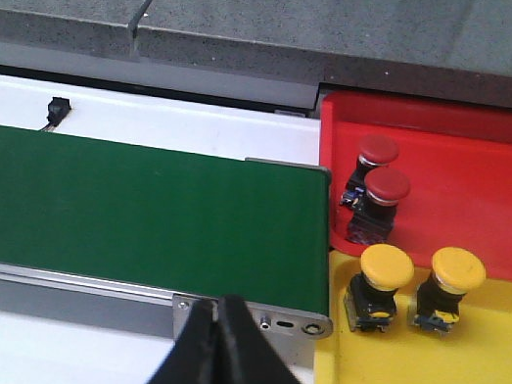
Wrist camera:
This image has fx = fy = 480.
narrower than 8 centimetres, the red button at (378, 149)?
yep
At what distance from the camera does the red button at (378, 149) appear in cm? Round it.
44
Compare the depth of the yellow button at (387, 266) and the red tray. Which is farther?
red tray
